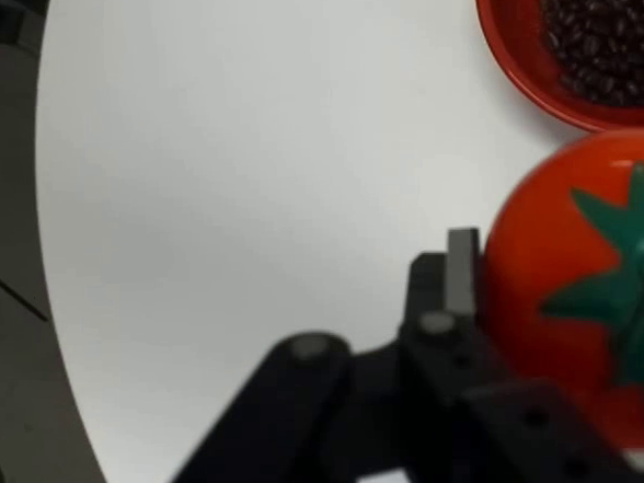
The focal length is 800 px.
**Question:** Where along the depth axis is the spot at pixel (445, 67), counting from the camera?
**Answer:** The z-distance from the camera to the spot at pixel (445, 67) is 436 millimetres.

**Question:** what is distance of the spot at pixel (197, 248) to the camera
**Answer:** The spot at pixel (197, 248) appears at a camera distance of 468 millimetres.

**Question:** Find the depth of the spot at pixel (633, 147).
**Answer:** Seen from the camera, the spot at pixel (633, 147) lies at a depth of 142 millimetres.

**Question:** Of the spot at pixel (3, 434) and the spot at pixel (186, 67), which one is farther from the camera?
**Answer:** As for the spot at pixel (186, 67) and the spot at pixel (3, 434), the farther away is the spot at pixel (3, 434).

